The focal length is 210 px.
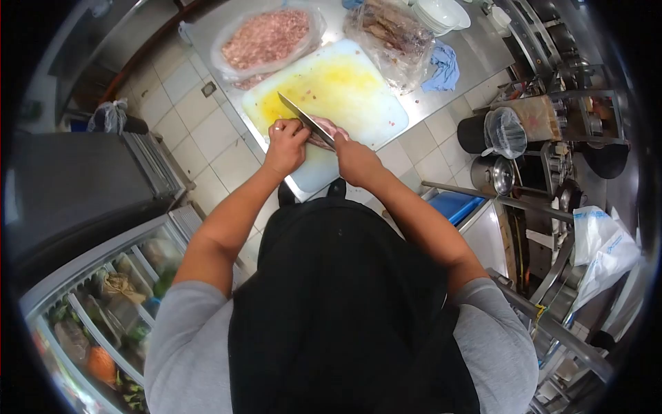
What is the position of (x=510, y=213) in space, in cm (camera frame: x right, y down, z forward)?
(194.1, 5.7, 169.4)

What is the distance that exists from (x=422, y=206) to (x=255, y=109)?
474mm

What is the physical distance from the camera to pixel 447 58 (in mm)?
544

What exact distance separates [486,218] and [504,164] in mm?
859

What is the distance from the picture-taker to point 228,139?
128.3 cm

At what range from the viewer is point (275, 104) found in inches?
19.81

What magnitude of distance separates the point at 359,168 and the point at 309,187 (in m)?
0.184

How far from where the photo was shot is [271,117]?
0.510 meters

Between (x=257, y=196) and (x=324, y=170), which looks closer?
(x=257, y=196)

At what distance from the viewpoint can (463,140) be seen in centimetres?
152.7

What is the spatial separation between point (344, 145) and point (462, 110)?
173.1 cm

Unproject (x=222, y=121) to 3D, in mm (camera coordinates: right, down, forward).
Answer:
(-759, -605, 1259)

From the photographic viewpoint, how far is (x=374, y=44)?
0.507 metres

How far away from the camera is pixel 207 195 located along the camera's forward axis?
1304 mm

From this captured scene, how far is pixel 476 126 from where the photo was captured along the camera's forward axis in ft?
4.804

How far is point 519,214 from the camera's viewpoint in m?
1.534

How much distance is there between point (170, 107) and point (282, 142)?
1434 millimetres

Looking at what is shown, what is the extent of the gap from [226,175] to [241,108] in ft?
3.091

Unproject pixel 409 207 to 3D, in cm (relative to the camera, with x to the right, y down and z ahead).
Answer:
(14.5, 0.0, 37.5)
